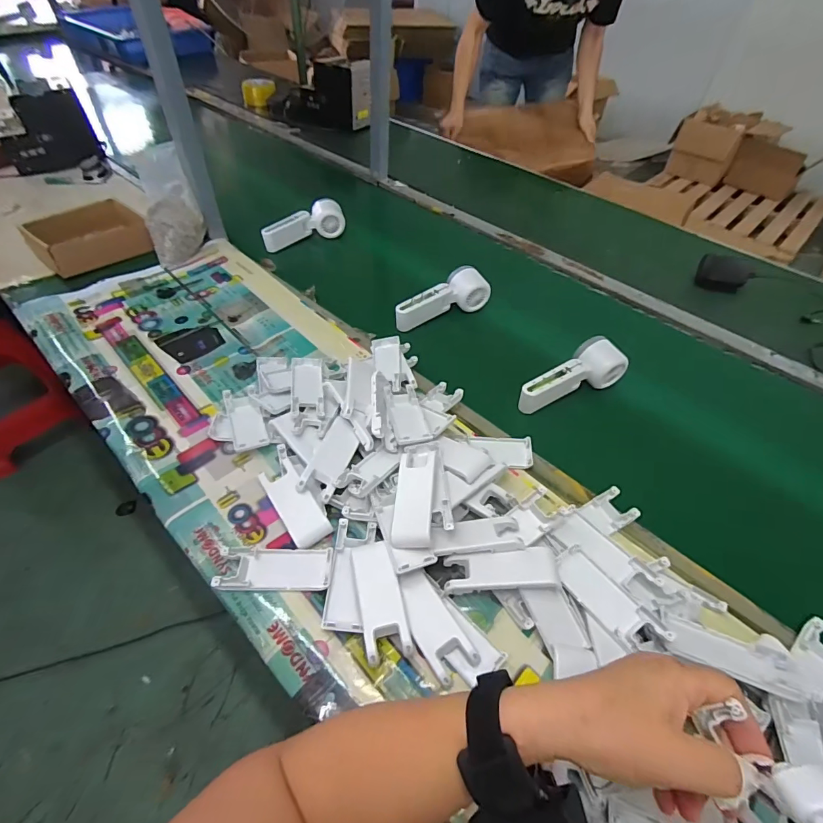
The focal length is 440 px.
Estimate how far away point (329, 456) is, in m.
0.479
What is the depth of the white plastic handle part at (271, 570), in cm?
42.1
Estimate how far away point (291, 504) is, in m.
0.456
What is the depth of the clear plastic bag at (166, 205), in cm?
75.4
